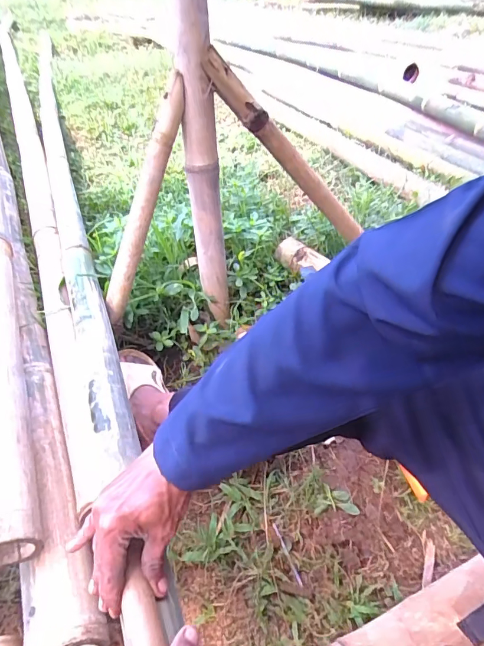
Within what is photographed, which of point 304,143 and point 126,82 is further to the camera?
point 126,82

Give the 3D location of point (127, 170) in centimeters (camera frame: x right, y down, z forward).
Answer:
(-38.0, -50.5, 133.3)

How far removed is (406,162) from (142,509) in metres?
1.259

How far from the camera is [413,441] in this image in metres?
0.434

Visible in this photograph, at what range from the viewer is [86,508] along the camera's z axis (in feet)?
1.608

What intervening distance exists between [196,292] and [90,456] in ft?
1.336

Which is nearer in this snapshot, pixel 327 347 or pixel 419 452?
pixel 327 347

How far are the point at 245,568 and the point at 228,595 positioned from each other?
40 mm

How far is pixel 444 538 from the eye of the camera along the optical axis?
61.4 centimetres

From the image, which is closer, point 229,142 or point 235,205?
point 235,205

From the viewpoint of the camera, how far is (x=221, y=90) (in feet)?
1.996

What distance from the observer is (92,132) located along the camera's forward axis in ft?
5.262

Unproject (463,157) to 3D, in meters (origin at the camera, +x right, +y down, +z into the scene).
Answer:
(0.652, -0.488, 1.188)

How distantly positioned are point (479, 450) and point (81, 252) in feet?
2.420

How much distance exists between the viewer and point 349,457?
70.1 cm

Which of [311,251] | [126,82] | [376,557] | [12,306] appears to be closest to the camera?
[376,557]

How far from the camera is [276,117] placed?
4.890 feet

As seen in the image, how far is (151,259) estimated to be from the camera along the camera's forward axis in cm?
84.6

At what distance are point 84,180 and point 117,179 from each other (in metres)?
0.124

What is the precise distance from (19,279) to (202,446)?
0.687 m

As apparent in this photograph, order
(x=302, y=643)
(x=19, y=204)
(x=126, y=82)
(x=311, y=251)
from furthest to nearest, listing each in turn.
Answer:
(x=126, y=82) → (x=19, y=204) → (x=311, y=251) → (x=302, y=643)

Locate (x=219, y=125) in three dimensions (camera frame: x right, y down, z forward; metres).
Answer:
(-0.087, -0.756, 1.541)

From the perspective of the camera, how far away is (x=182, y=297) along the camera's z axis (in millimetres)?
891
